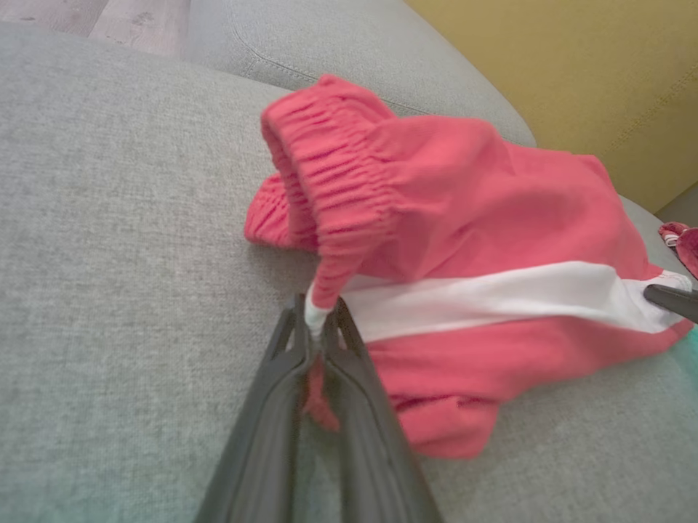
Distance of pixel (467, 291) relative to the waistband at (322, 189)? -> 2in
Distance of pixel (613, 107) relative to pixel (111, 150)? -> 29in
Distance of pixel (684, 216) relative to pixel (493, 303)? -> 35in
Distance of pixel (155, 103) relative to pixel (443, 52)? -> 26in
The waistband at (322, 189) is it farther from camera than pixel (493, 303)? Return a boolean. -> false
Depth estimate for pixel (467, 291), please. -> 4in
